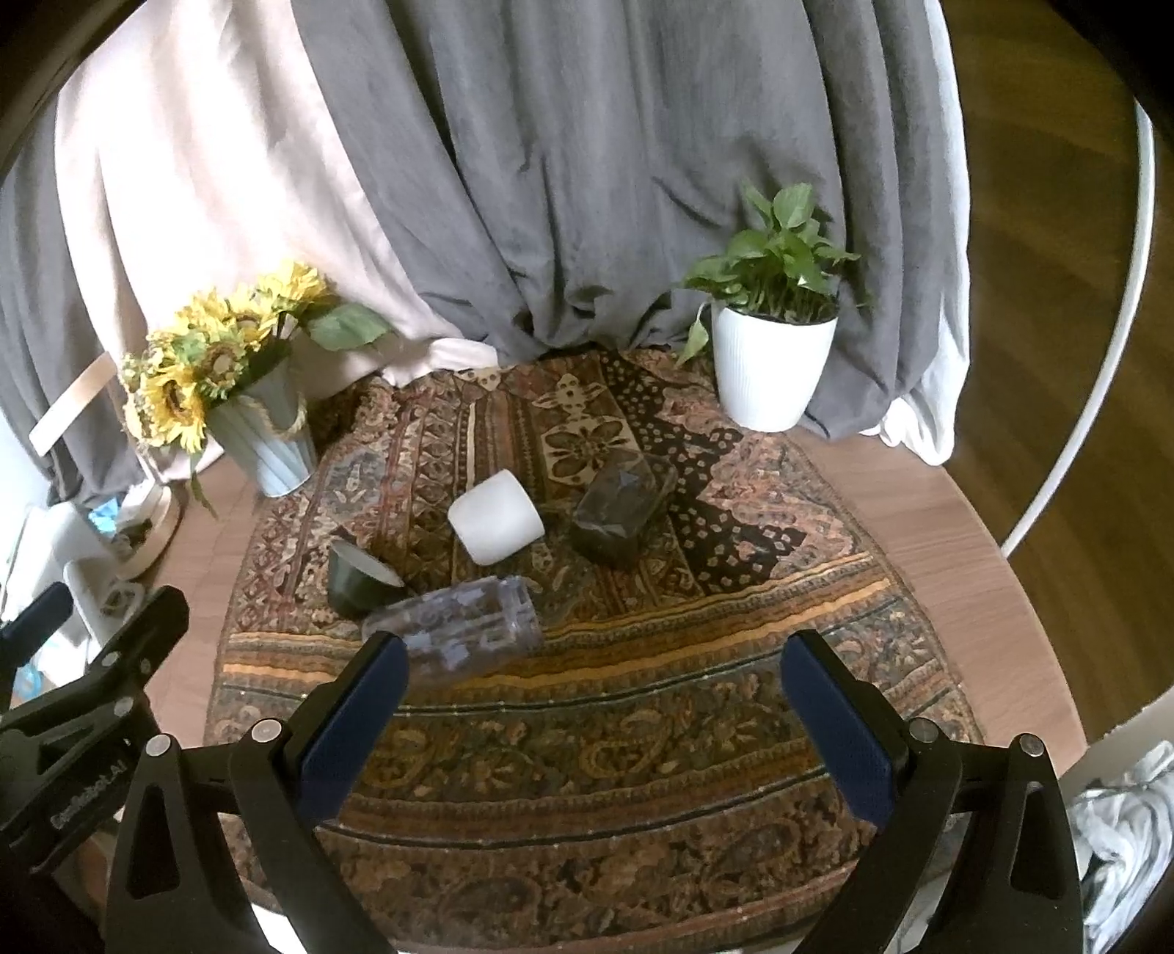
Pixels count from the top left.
- Checking: how far is the sunflower vase located at [268, 434] from the round wooden table located at [976, 588]? No need to be exact. Don't use digits.
- Seven hundred seventy-eight millimetres
- distance the white plant pot located at [771, 368] and the patterned rug located at [588, 734]
No need to be exact. Don't use digits.
- Three hundred seventy-nine millimetres
- Checking: how far is the patterned rug located at [588, 734] from my camera right now? No need to be exact. Don't use digits.
- Two hundred eighty-four millimetres
- Who's farther from the camera here, the sunflower vase located at [268, 434] or the white cup located at [496, 527]?
- The sunflower vase
